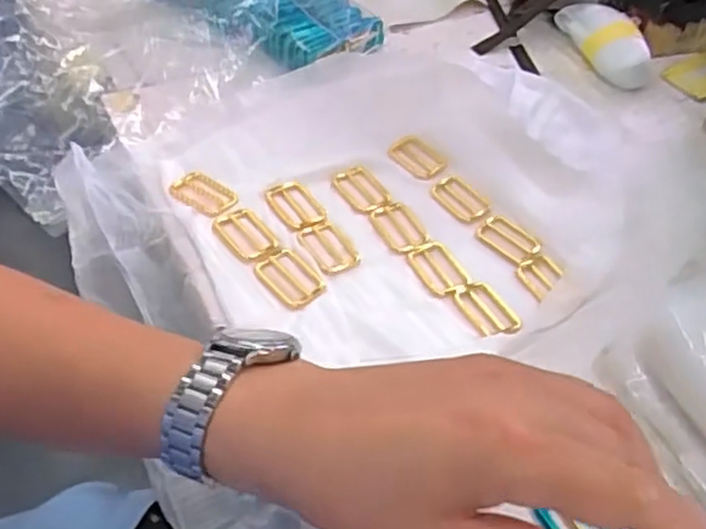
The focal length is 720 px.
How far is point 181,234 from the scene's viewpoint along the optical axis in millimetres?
498

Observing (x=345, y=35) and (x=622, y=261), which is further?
(x=345, y=35)

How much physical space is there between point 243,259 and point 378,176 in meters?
0.135

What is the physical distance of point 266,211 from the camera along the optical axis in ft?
1.704

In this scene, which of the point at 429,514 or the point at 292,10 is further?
the point at 292,10

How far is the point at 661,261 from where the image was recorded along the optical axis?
0.468m

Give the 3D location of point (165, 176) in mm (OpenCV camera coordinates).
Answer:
(-135, -64, 524)

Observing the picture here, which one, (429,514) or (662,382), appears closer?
(429,514)

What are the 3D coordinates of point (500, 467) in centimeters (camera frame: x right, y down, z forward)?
(5.0, 6.8, 24.2)

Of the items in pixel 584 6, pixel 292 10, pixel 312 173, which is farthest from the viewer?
pixel 584 6

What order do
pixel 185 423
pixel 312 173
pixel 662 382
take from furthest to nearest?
1. pixel 312 173
2. pixel 662 382
3. pixel 185 423

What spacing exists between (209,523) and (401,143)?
0.319 m

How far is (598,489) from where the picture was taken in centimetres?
24.2

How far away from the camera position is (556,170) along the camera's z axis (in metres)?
0.530

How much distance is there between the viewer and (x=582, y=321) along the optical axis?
0.457 m

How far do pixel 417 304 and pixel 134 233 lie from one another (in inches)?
7.61

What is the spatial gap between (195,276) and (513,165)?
9.72 inches

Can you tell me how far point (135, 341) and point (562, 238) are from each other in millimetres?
300

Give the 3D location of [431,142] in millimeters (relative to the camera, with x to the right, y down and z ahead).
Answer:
(62, -97, 564)

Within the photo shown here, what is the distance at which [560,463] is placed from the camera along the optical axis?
0.241m

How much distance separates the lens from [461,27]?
28.66 inches

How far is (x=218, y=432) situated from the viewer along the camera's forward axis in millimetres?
288

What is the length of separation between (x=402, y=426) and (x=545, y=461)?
52 mm
